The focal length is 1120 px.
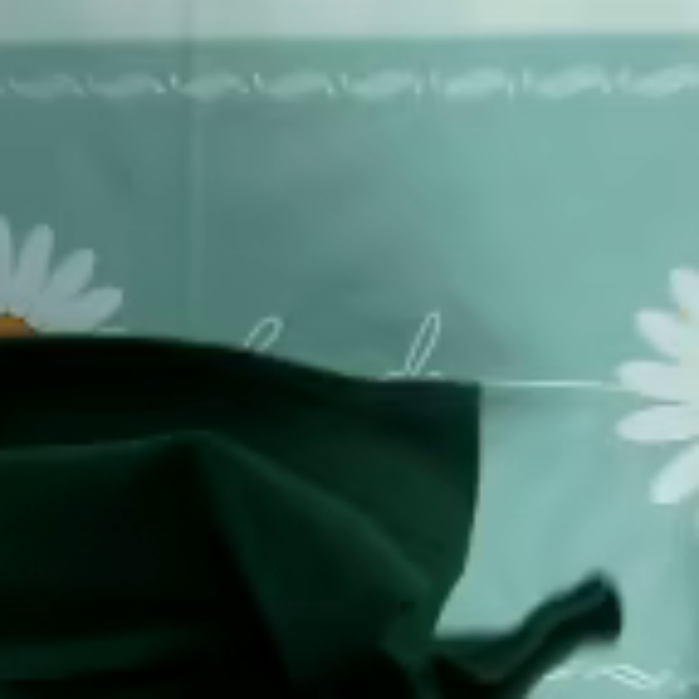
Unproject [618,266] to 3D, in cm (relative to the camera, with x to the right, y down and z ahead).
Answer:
(10.2, -3.1, 43.6)

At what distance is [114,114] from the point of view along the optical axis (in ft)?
1.531

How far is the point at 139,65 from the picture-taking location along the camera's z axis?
465 mm

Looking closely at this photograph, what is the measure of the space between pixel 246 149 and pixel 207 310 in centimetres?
6.7

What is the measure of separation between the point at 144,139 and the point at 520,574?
234 mm

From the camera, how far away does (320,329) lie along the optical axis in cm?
45.7

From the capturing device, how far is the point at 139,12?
1.522 feet

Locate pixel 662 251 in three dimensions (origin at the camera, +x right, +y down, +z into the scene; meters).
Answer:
(0.118, -0.037, 0.433)

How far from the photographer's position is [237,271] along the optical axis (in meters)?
0.462

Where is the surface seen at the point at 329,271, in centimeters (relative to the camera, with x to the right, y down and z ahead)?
(-0.8, -3.1, 45.5)

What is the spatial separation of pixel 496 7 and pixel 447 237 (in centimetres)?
8.8

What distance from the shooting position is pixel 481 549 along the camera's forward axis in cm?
44.8

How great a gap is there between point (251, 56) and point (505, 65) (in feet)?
0.330

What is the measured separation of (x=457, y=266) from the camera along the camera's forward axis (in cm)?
44.6

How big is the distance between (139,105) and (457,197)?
0.136 meters

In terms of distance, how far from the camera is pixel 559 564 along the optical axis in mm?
442

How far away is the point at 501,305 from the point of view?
17.48 inches
